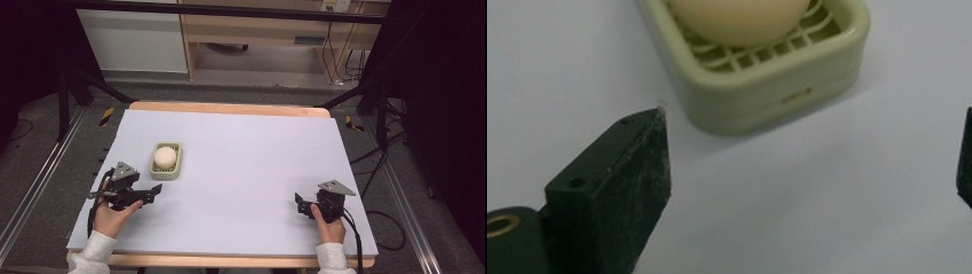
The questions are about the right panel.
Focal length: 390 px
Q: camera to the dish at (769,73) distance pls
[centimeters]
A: Looks like 14.2 cm.
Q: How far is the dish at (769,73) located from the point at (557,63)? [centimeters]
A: My estimate is 10.8 cm.
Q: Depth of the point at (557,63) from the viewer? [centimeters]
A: I'd say 19.1 cm.
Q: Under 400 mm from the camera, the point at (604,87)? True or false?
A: true
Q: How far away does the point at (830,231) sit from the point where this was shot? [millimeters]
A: 143 mm or so.
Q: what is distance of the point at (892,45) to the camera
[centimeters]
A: 18.6 cm.
